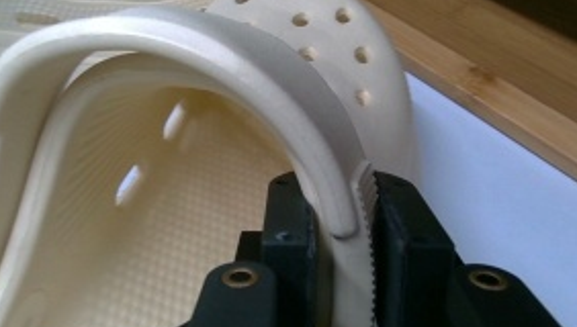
### Find the distance between pixel (x=397, y=236) and the camera. Answer in cm. Roughly is fine. Number only.
8

### Now find how far pixel (x=530, y=97) is from pixel (x=563, y=137). Answer in cm. Roughly is fine. Number only.
3

### Figure out the depth difference between pixel (x=438, y=203) and the closer pixel (x=442, y=274)
Answer in cm. Roughly is fine. Number only.
12

### How far apart, point to point, are pixel (x=397, y=236) and pixel (x=342, y=3)? Answer in cm. Roughly is fine. Number only.
12

